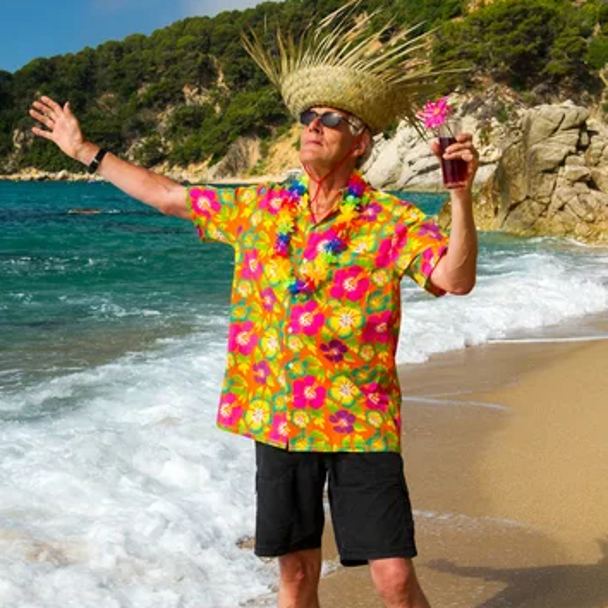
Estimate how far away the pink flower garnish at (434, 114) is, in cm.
248.8
